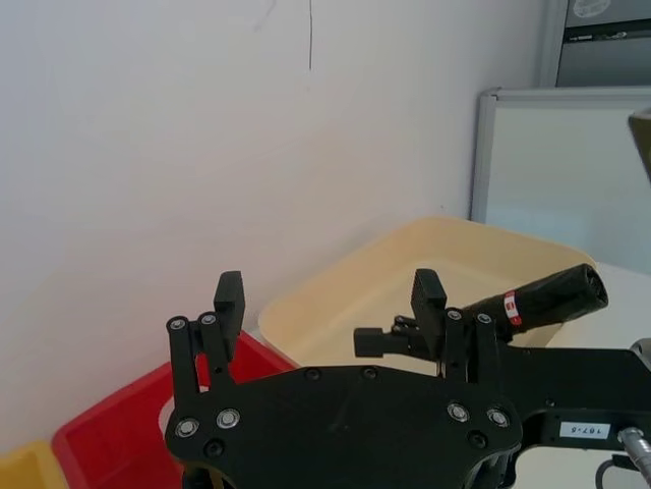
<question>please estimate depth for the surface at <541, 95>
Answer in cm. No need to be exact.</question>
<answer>The camera is 69 centimeters from the surface at <541, 95>.</answer>
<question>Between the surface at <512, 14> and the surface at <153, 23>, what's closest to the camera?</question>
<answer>The surface at <153, 23> is the nearer one.</answer>
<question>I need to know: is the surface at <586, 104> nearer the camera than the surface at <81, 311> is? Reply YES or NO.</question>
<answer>NO</answer>
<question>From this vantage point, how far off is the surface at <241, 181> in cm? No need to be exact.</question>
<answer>Close to 47 centimeters.</answer>
